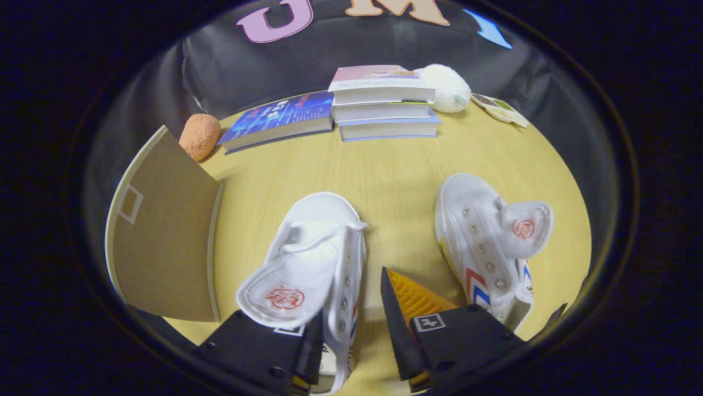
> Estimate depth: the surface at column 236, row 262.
Approximately 18.4 cm
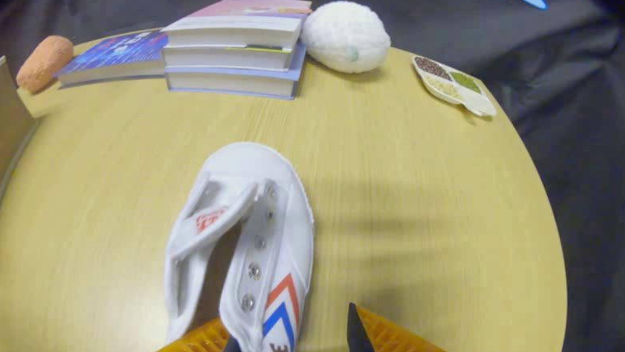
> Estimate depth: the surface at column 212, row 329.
Approximately 10.4 cm
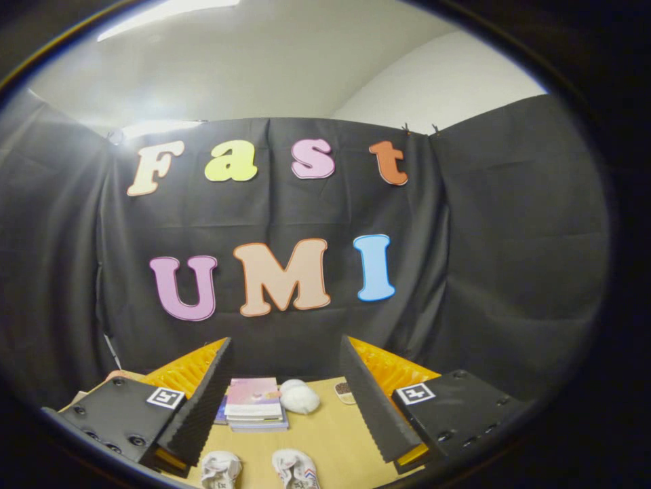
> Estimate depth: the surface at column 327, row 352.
Approximately 80.4 cm
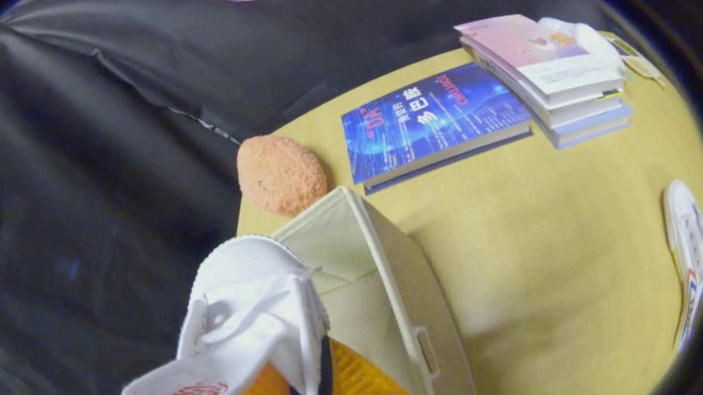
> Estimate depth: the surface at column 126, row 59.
Approximately 43.2 cm
